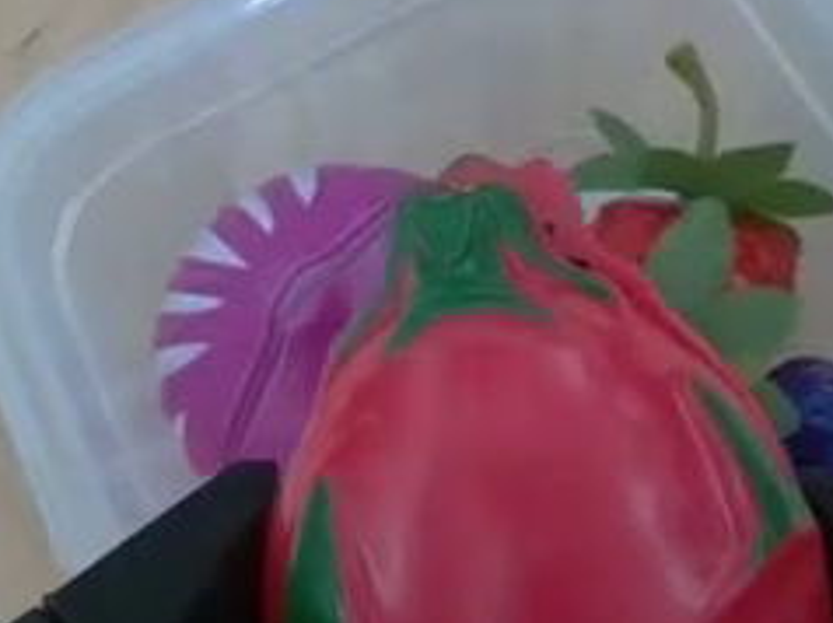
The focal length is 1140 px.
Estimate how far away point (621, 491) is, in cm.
7.7
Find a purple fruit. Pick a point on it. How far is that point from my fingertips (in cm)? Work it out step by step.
Where the fingertips would meet: pixel (555, 529), depth ≈ 11.0 cm
Purple fruit: pixel (281, 271), depth ≈ 15.0 cm
Ahead = object depth - fingertip depth = 15.0 - 11.0 = 4.0 cm
Right of the fingertips ≈ -3.2 cm
Down from the fingertips ≈ -2.7 cm
Distance = √(ahead² + right² + down²) = √(4.0² + (-3.2)² + (-2.7)²) = 5.8 cm
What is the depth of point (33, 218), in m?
0.15
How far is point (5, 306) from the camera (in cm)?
14.8
